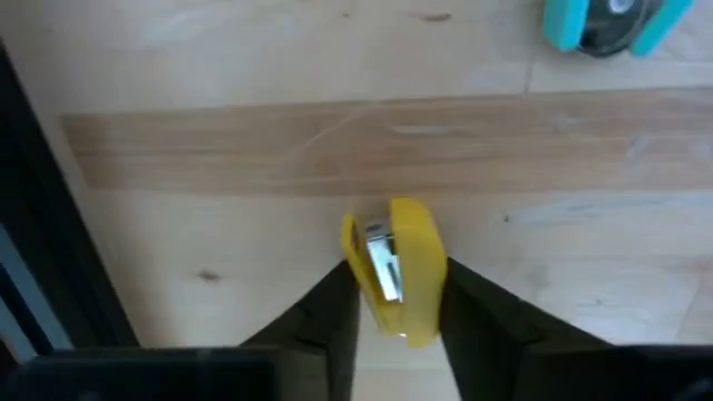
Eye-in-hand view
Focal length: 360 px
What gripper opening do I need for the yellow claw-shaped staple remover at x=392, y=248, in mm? 22 mm
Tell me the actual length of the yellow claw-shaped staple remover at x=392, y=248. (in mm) Estimated 34 mm.
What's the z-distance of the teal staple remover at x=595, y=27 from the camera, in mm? About 67 mm from the camera.
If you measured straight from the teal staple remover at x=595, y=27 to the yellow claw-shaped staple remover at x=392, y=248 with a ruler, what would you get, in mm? Best guess: 61 mm.
